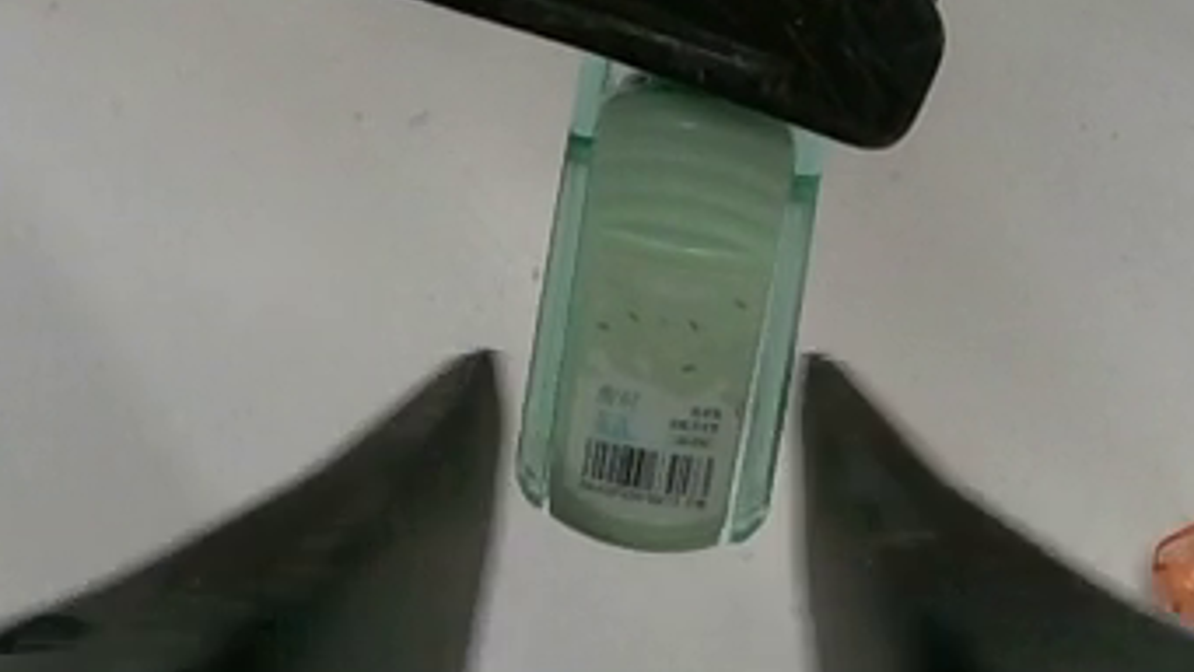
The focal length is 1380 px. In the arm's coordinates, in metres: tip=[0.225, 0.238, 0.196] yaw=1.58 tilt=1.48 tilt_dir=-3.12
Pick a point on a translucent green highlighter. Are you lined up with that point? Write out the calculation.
Translucent green highlighter: at (684, 204)
Going straight down, the gripper lands at: (646, 393)
Offset right in the picture: about 0.008 m
Offset up in the picture: about 0.004 m
Picture right, in the arm's axes = (cos(yaw), sin(yaw)) = (cos(1.58), sin(1.58)) = (-0.009, 1.000)
Picture up, in the arm's axes = (-sin(yaw), cos(yaw)) = (-1.000, -0.009)
Move = offset right * picture right + offset up * picture up = 0.008 * (-0.009, 1.000) + 0.004 * (-1.000, -0.009) = (-0.004, 0.008) m
New position = tip + move = (0.225, 0.238) + (-0.004, 0.008) = (0.221, 0.246) m
Length of the move = sqrt((-0.004)^2 + 0.008^2) = 0.009 m
Lined up (within 0.02 m)? 0.009 < 0.02, so yes
